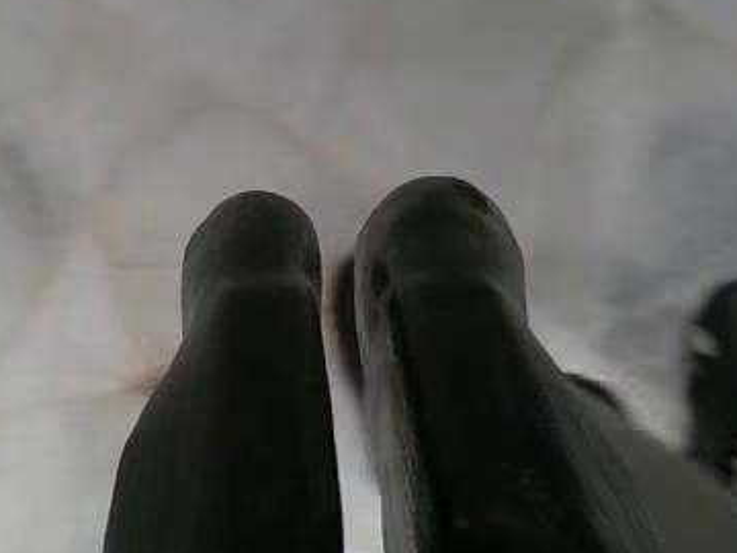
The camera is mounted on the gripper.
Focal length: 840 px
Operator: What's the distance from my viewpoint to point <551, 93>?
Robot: approximately 24.0 inches
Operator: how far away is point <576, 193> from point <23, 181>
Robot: approximately 16.1 inches
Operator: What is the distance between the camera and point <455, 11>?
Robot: approximately 23.6 inches
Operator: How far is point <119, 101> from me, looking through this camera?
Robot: approximately 23.2 inches
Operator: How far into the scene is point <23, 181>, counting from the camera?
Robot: approximately 23.3 inches
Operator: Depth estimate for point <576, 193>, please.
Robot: approximately 24.5 inches
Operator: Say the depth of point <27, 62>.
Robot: approximately 22.9 inches
